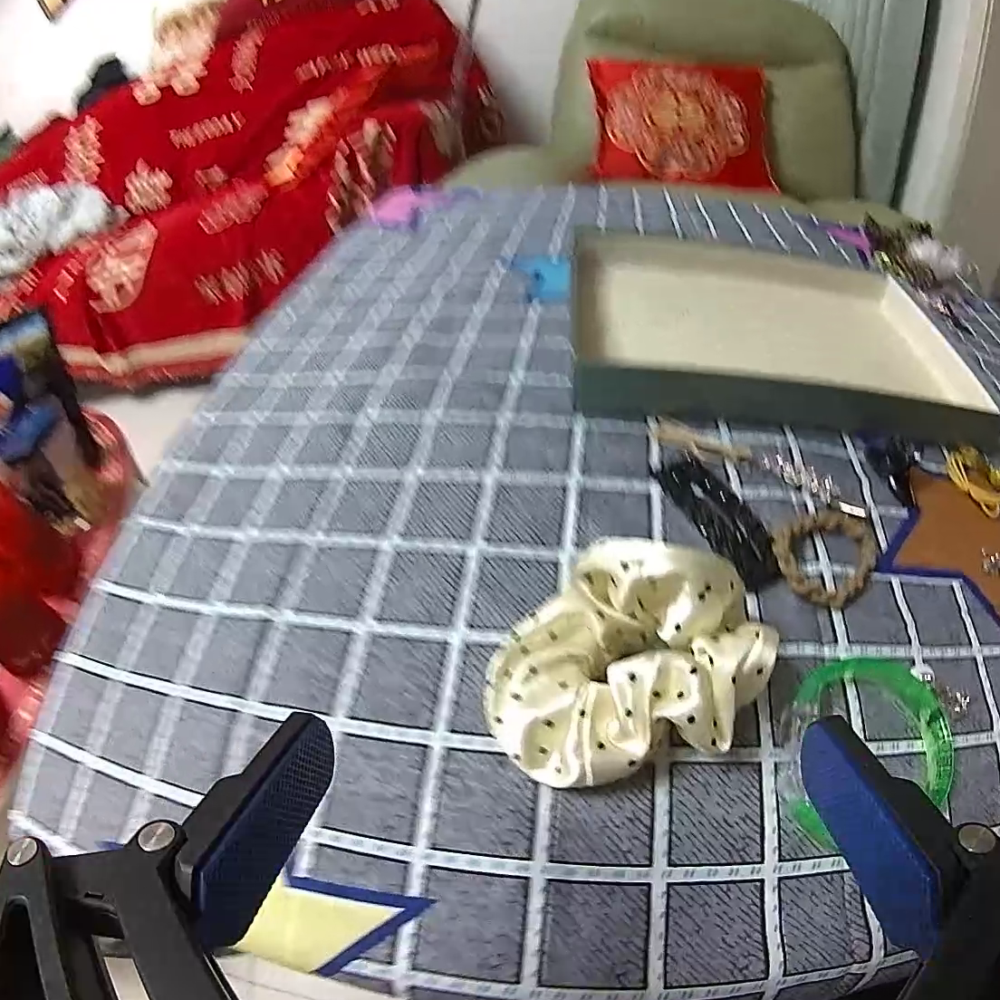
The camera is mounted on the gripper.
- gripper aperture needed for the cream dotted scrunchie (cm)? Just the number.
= 9.5
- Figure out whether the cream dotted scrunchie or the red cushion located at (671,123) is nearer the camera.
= cream dotted scrunchie
